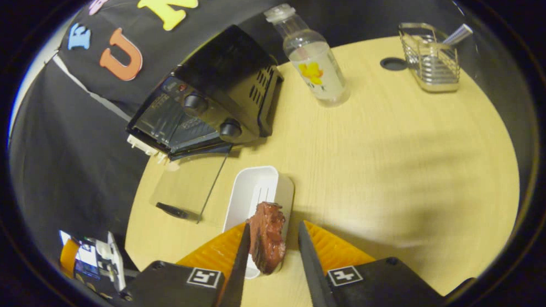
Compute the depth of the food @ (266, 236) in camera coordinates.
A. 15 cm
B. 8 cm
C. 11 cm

C

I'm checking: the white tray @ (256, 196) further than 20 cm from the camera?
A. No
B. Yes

B

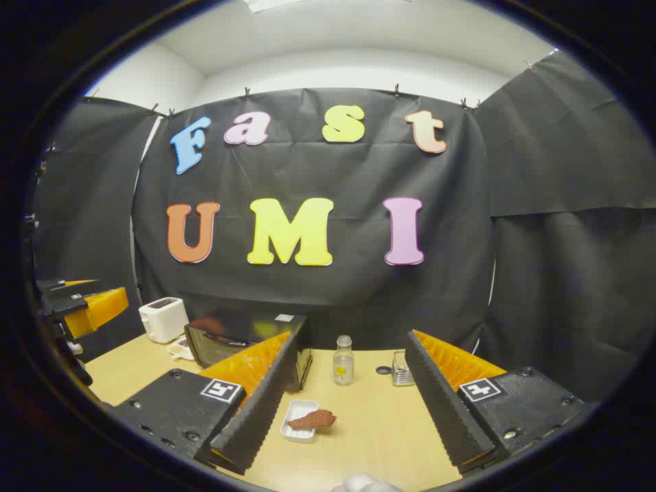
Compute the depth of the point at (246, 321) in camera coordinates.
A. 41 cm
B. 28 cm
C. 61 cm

C

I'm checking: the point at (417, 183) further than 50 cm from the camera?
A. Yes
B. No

A

